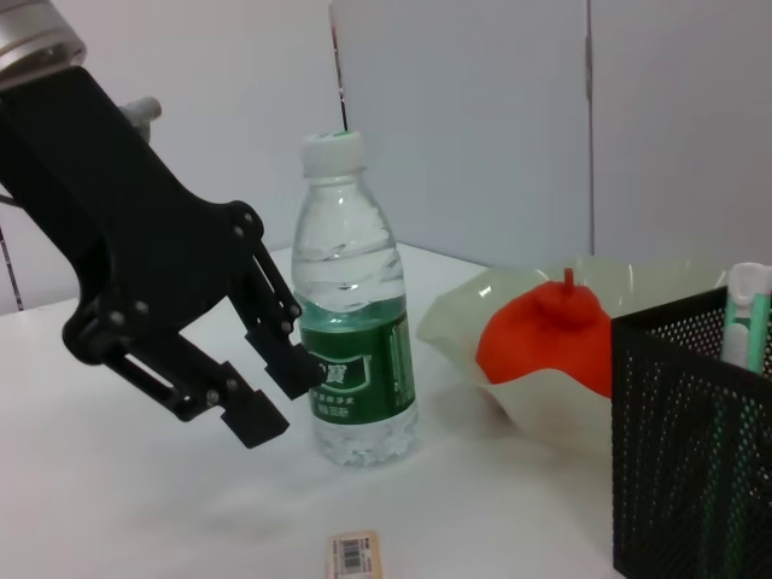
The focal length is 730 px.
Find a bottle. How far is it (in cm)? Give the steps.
Position in the image: (352, 316)
Edge pixels: (328, 134), (374, 465)
Size in pixels = √((374 - 328)² + (465 - 134)²) = 334 px
True size ≈ 18.0 cm
Distance = focal length · true size / size in pixels = 730 · 18.0 / 334 = 39.3 cm
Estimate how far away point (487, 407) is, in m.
0.457
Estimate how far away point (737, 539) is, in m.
0.242
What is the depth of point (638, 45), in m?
0.531
